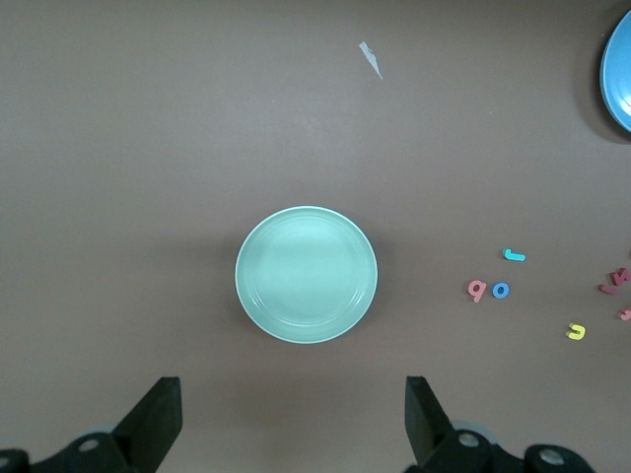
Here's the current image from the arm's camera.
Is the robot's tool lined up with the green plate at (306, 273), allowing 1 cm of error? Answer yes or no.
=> no
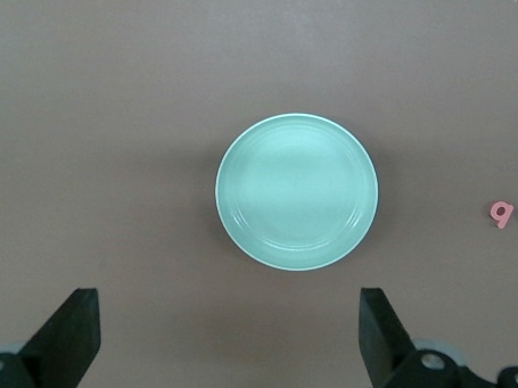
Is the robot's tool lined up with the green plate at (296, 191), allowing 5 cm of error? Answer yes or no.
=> no
